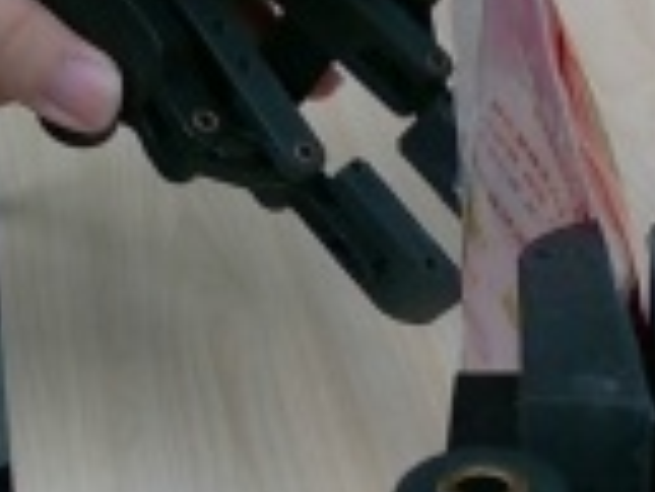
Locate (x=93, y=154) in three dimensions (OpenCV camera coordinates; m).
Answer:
(-0.087, -0.035, 0.450)

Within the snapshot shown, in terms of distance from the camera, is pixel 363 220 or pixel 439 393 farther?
pixel 439 393

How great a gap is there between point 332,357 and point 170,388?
0.173 feet

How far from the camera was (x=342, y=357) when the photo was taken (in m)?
0.354

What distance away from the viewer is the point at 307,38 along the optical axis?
28.3cm

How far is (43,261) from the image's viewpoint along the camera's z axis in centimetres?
41.8

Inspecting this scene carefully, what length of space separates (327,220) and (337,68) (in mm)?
66

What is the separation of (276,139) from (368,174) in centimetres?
2.2

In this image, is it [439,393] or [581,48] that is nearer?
[439,393]

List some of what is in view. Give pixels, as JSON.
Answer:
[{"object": "thin film", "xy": [515, 119]}]

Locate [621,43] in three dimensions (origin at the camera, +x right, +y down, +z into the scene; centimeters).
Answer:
(11.4, -7.9, 41.5)

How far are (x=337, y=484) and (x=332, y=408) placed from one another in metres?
0.026

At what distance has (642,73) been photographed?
1.315 feet

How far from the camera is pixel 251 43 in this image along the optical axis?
0.248 meters

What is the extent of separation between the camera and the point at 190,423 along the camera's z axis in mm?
354

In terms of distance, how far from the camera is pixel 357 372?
348 mm

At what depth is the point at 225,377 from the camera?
36.2 centimetres
